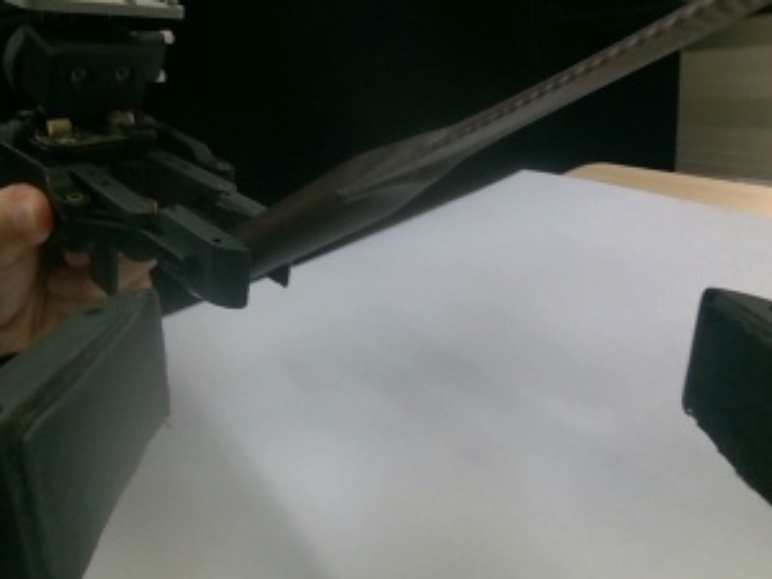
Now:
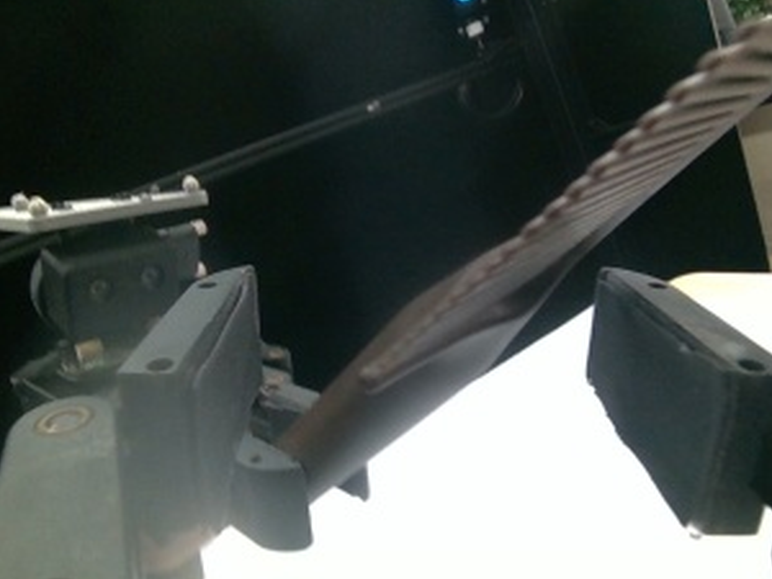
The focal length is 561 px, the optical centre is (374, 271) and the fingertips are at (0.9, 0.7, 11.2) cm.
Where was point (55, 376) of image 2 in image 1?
[28, 143]
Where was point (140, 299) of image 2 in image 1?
[111, 92]
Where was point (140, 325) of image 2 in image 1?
[104, 115]
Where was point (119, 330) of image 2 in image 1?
[89, 116]
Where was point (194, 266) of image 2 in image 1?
[157, 72]
